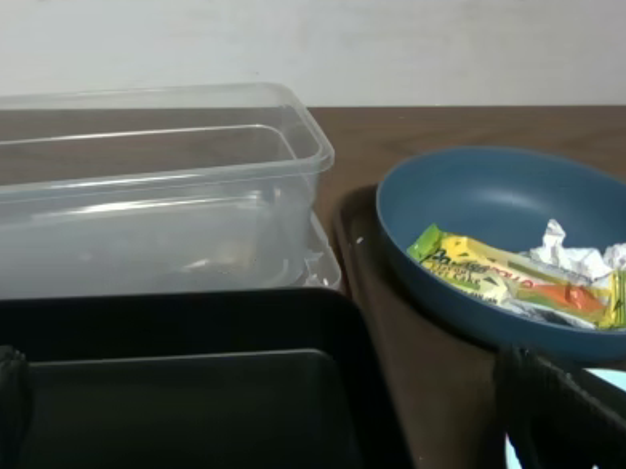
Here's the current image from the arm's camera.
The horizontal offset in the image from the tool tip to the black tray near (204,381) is 0.030 m to the left.
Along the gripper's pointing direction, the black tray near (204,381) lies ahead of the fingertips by 0.139 m.
